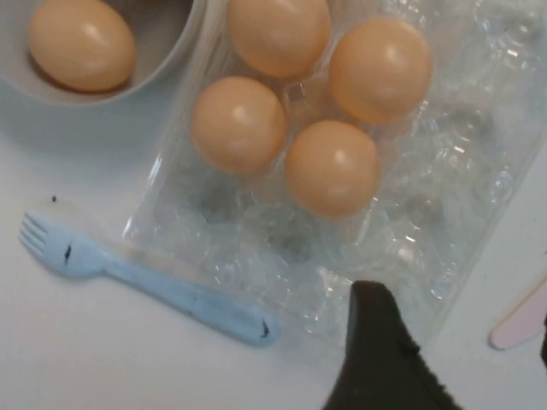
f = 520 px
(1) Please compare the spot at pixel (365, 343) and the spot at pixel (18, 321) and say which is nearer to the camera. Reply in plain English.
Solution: It's the spot at pixel (365, 343).
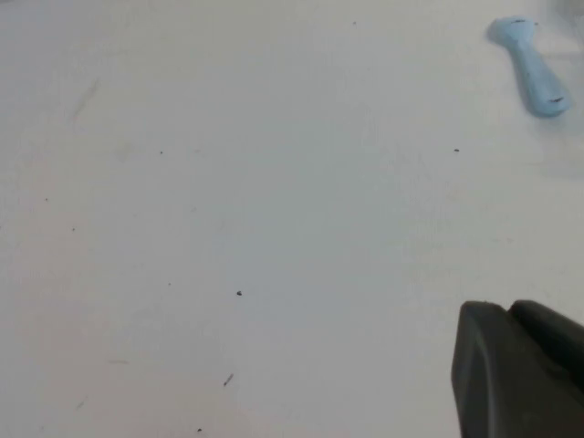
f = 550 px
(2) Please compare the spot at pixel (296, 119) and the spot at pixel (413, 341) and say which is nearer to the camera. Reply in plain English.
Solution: It's the spot at pixel (413, 341).
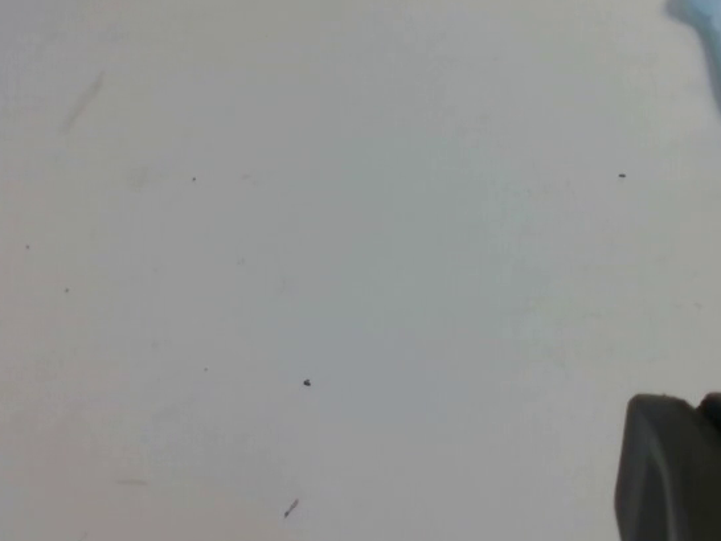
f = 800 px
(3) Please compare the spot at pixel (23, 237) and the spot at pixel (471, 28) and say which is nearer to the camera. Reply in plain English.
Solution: It's the spot at pixel (23, 237).
